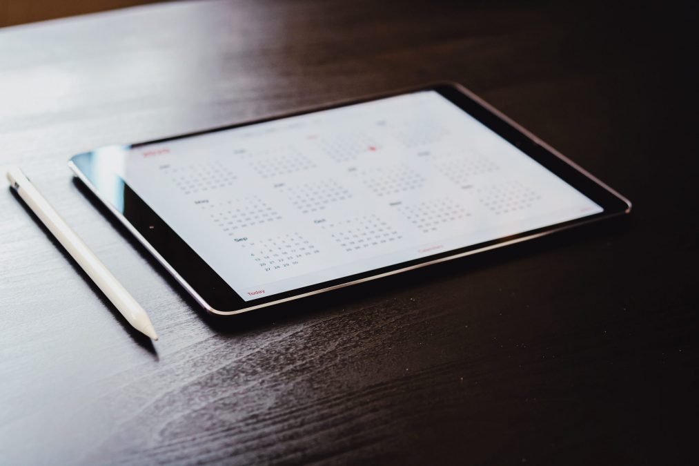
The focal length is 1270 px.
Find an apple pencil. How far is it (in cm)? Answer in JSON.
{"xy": [81, 253], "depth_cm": 58.5}
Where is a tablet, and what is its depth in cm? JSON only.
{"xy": [337, 193], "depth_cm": 65.1}
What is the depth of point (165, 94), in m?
0.755
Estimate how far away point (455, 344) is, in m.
0.560
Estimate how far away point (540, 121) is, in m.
0.758
